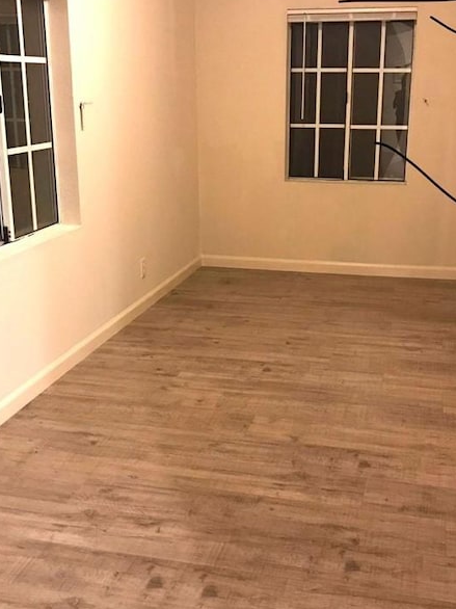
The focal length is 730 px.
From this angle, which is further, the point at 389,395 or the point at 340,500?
the point at 389,395

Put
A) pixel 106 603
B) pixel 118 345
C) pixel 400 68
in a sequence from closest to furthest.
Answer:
pixel 106 603 < pixel 118 345 < pixel 400 68

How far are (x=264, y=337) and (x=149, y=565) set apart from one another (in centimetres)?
204

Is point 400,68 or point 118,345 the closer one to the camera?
point 118,345

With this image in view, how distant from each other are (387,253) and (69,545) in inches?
143

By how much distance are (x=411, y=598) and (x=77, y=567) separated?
3.25ft

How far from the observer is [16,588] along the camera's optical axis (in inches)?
84.7

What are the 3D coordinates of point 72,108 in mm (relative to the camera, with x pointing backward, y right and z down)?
(-3597, -764, -963)

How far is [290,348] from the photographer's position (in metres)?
3.94

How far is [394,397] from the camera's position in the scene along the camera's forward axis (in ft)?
10.9

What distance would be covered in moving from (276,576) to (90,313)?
2.09m

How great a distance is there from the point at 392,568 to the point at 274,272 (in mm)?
3504

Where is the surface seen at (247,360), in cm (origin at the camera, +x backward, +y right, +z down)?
(-379, 10, 29)

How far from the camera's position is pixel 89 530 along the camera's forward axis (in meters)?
2.41

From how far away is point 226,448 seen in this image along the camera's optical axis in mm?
2903

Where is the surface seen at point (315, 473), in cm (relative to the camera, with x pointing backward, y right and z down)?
(-270, 32, 63)

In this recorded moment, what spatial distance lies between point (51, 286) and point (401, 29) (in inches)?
122

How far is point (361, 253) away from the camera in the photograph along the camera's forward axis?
5.41 m

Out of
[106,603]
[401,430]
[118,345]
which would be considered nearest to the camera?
[106,603]

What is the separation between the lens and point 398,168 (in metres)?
5.21

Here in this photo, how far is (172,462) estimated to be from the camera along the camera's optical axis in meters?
2.81

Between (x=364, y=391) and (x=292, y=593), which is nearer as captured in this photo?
(x=292, y=593)

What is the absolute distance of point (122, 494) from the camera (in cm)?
261
